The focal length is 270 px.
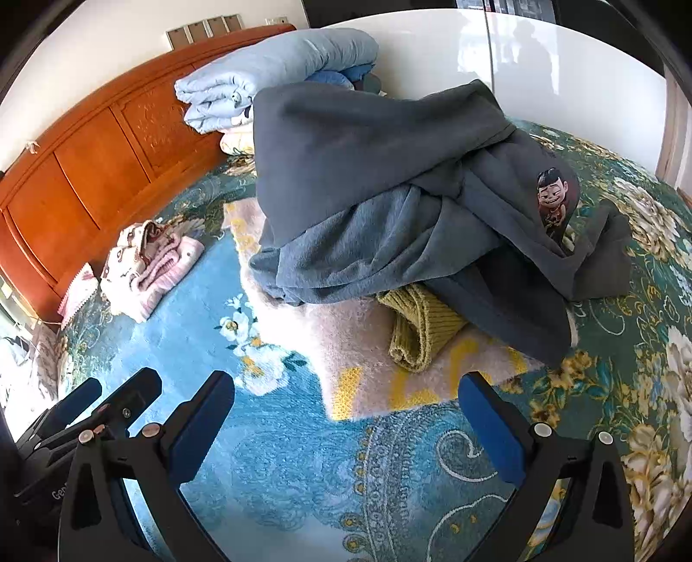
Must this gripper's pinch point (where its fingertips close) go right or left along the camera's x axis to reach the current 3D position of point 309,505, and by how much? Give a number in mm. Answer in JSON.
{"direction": "left", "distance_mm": 33}

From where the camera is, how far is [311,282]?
23.1cm

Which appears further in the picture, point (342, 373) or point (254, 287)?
point (254, 287)

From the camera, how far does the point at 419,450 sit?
210mm

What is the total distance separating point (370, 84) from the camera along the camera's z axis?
3.243 feet

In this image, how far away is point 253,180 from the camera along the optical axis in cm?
70.1

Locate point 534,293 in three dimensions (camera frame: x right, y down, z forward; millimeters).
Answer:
(224, 4, 253)

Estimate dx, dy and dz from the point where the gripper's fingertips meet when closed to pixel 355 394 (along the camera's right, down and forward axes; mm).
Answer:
(10, 59, 104)

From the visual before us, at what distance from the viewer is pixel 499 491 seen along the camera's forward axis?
16.0 cm

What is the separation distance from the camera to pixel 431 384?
23.8 centimetres

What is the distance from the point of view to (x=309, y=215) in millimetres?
216

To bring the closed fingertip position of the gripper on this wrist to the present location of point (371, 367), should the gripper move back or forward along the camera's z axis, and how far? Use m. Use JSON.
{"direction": "forward", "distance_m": 0.113}

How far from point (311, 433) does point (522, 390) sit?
9.00 inches

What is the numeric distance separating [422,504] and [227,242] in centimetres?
54.4

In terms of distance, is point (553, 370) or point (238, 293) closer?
point (553, 370)

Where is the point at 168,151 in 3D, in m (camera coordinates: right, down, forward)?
(-0.680, -0.539, 0.761)

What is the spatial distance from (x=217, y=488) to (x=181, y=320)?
11.28 inches

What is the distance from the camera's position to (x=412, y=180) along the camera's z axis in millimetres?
222

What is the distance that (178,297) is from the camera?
435 mm

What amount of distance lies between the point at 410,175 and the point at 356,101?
84 millimetres

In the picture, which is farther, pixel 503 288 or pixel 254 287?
pixel 254 287

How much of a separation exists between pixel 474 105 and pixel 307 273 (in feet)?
0.880

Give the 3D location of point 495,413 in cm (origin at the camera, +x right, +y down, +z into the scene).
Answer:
(5.0, 4.1, 7.1)

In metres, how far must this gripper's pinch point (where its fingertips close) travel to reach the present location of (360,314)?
0.129

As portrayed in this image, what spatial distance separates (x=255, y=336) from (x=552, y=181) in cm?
43.8
